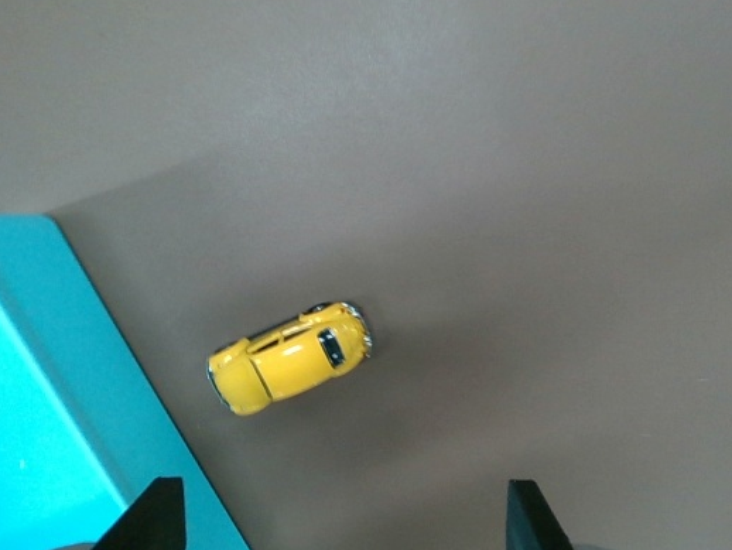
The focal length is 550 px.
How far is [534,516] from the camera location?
125mm

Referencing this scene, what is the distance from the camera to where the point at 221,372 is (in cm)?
35.3

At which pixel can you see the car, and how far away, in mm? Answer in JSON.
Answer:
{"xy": [288, 358], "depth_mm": 343}

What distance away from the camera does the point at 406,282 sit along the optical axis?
36.6 centimetres

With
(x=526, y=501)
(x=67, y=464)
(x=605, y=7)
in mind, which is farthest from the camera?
(x=67, y=464)

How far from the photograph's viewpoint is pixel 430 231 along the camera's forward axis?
1.178ft

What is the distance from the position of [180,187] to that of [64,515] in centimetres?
25.3

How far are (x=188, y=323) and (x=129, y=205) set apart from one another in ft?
0.277

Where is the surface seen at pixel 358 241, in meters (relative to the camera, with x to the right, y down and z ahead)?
(-0.005, -0.022, 0.360)

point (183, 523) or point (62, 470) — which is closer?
point (183, 523)

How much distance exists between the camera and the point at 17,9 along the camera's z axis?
33.0cm

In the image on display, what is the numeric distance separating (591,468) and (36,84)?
1.483 feet

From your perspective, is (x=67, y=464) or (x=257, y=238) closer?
(x=257, y=238)

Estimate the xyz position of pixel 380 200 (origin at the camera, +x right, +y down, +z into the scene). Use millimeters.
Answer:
(10, -48, 355)

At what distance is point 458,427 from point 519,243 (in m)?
0.137

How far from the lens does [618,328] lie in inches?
14.69

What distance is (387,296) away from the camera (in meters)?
0.368

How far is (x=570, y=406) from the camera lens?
1.262 feet
